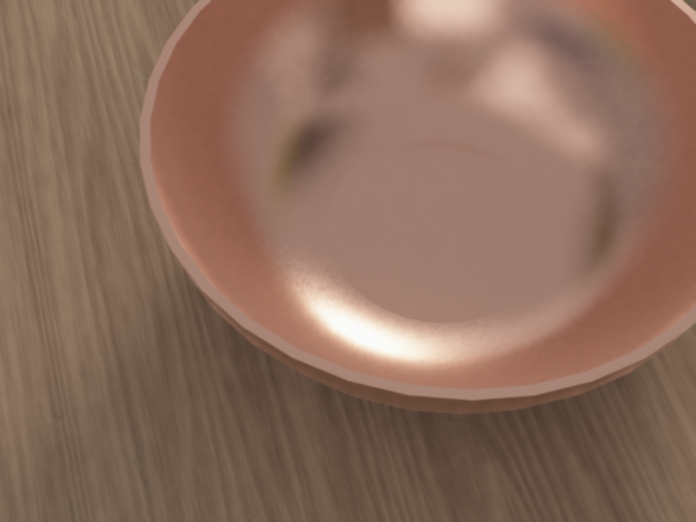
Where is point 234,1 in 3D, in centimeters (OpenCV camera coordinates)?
(-3.6, -8.2, 39.6)

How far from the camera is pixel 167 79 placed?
1.224ft

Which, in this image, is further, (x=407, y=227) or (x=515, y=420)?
(x=407, y=227)

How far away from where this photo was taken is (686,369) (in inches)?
15.03

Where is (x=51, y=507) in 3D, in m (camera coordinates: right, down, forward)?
(-0.084, 0.070, 0.353)

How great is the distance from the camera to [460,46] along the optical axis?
0.429 meters

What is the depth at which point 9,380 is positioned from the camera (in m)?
0.375

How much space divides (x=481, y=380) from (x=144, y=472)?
101 millimetres

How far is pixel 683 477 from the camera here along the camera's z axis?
0.362 m

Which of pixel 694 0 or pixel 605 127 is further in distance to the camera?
pixel 694 0

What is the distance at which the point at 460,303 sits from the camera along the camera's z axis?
0.389 meters

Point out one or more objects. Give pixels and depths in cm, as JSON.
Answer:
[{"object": "bowl", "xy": [434, 188], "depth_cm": 41.3}]

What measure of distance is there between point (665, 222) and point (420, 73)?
3.96 inches

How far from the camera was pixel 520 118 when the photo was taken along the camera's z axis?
0.426 meters

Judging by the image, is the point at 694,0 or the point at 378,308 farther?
the point at 694,0

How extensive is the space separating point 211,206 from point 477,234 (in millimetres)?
87

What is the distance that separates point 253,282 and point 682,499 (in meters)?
0.140

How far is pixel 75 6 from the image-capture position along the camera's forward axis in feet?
1.517
